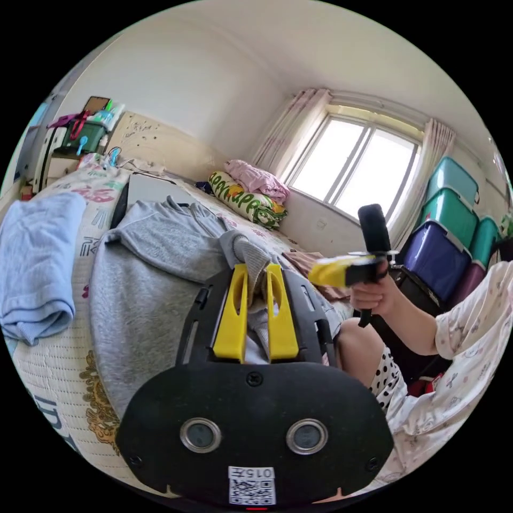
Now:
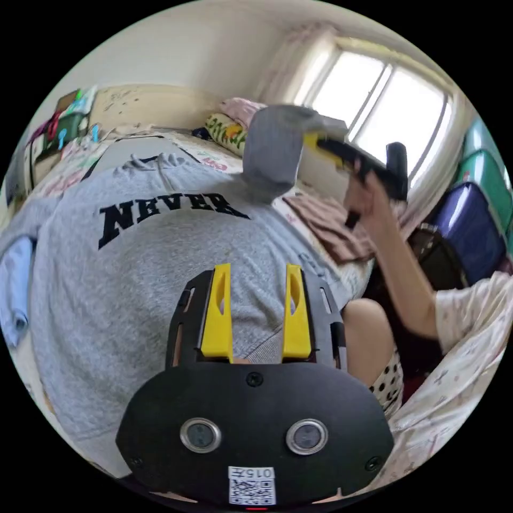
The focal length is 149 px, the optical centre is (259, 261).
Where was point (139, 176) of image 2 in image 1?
[180, 218]
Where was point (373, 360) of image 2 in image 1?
[370, 353]
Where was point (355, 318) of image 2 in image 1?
[348, 332]
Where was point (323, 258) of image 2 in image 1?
[320, 296]
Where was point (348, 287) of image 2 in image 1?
[339, 316]
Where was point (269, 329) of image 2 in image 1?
hidden
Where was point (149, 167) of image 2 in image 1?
[185, 212]
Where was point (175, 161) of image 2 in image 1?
[202, 212]
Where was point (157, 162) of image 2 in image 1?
[190, 209]
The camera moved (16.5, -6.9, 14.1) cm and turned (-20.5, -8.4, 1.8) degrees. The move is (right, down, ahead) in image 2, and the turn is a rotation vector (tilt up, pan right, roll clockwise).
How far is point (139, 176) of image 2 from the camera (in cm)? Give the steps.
Same point in image 1: (180, 218)
Lens distortion: too large to triangulate
Estimated depth ≈ 38.3 cm
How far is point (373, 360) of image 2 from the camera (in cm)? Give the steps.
Same point in image 1: (370, 353)
Lens distortion: too large to triangulate
Estimated depth ≈ 23.4 cm
